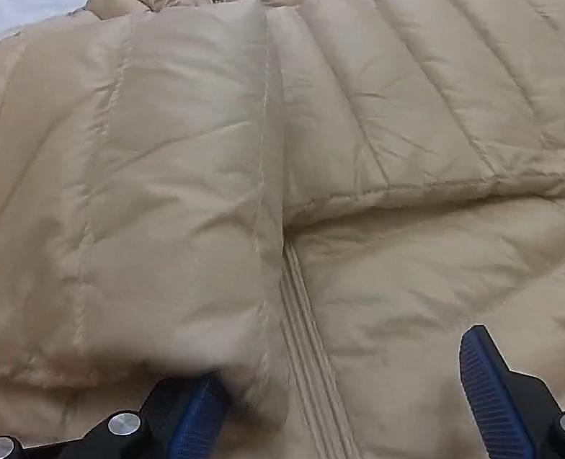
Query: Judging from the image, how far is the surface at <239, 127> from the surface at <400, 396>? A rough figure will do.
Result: About 10 cm apart.
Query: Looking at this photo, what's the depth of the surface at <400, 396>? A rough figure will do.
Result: I'd say 13 cm.
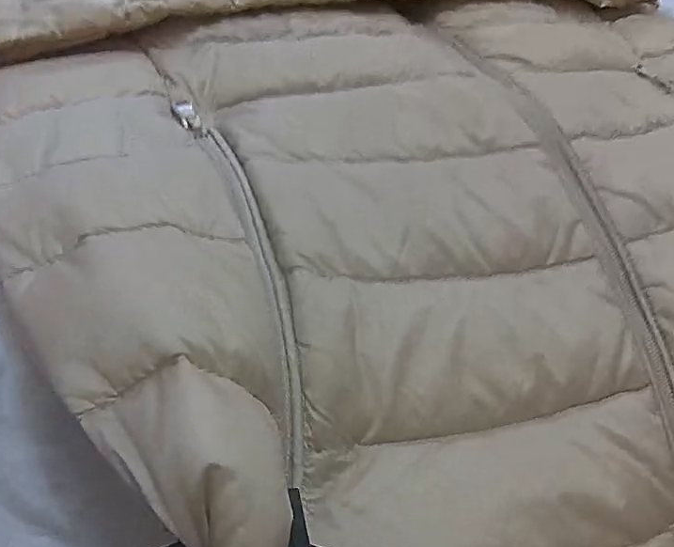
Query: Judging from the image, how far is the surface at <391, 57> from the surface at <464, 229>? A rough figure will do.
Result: About 10 cm apart.
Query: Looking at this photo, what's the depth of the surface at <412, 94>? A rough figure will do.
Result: I'd say 22 cm.
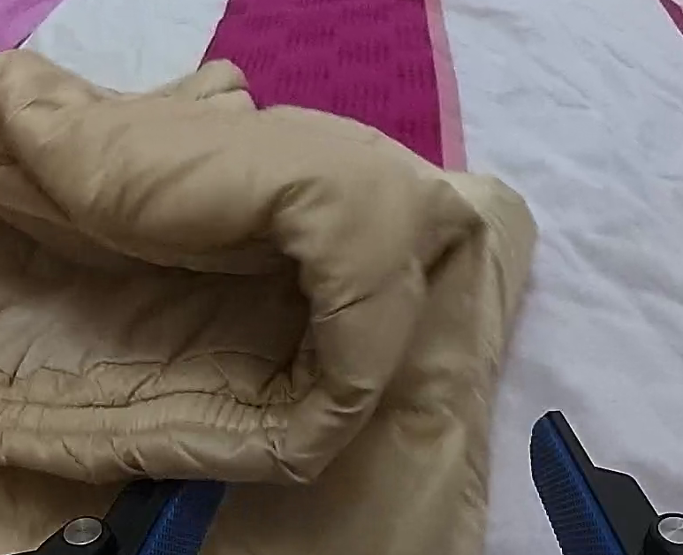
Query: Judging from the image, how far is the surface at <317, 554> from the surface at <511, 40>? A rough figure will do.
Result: About 35 cm apart.
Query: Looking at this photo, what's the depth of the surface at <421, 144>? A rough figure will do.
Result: I'd say 29 cm.
